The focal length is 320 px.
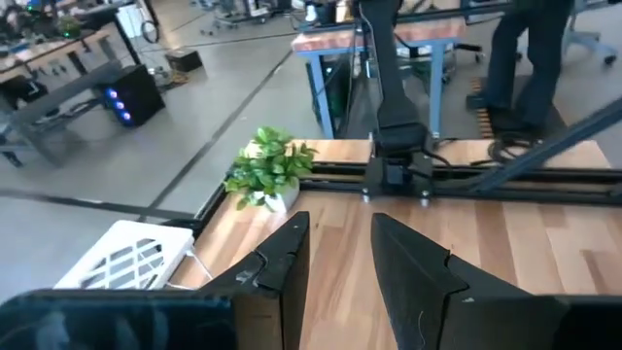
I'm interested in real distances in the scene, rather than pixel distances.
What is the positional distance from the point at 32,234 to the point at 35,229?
4.4 cm

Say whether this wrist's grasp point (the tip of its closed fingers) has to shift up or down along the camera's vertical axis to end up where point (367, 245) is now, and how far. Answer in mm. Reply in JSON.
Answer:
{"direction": "down", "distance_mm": 96}

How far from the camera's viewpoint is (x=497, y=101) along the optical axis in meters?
2.13

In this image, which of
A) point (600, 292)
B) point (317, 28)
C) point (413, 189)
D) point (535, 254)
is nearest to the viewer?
point (600, 292)

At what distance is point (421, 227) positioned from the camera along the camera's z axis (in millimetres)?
540

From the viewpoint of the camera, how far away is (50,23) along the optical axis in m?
2.92

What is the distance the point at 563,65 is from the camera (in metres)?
2.48

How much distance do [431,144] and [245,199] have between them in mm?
381

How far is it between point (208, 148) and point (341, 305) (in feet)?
7.89

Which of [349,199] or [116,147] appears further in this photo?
[116,147]

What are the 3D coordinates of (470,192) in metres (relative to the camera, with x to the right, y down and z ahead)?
(0.282, 0.028, 0.560)

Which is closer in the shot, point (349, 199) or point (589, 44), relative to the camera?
point (349, 199)

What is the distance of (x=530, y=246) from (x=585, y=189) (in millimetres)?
157

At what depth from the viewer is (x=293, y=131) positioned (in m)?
2.59

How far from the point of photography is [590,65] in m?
2.40

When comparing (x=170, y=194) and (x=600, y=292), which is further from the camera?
(x=170, y=194)

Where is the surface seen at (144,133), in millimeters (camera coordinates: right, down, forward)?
(-1668, -431, 3094)

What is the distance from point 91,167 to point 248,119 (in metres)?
1.44

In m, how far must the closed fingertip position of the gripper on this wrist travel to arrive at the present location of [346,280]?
0.41

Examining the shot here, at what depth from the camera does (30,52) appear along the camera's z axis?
266.5 centimetres

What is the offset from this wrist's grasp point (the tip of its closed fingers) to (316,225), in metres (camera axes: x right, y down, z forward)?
(-0.004, 0.070, 0.480)

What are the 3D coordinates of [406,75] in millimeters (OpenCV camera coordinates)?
(768, -836, 2572)

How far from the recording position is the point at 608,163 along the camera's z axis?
55.9 cm

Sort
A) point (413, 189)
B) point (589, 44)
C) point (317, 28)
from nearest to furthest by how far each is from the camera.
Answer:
1. point (413, 189)
2. point (317, 28)
3. point (589, 44)

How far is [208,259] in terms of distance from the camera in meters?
0.57

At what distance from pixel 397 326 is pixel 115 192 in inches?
109.07

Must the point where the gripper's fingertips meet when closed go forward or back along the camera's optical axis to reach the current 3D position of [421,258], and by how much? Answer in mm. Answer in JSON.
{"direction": "back", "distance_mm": 37}
